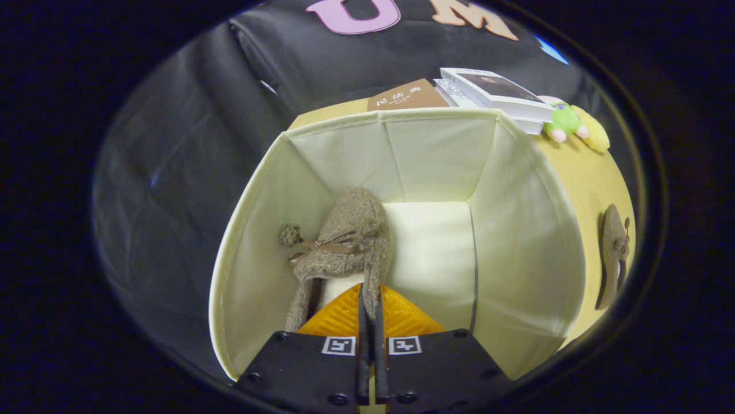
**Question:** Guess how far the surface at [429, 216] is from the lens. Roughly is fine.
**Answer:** About 233 mm

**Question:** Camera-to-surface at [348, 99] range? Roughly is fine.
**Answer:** About 593 mm

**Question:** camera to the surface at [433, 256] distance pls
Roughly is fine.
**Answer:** About 211 mm

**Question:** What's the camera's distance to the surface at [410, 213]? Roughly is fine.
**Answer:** About 242 mm

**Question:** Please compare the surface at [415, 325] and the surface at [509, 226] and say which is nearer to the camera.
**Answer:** The surface at [415, 325]

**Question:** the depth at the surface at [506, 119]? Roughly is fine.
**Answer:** About 98 mm

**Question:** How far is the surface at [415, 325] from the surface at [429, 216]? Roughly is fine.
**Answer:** About 170 mm

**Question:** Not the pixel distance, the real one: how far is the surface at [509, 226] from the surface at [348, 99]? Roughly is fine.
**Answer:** About 728 mm

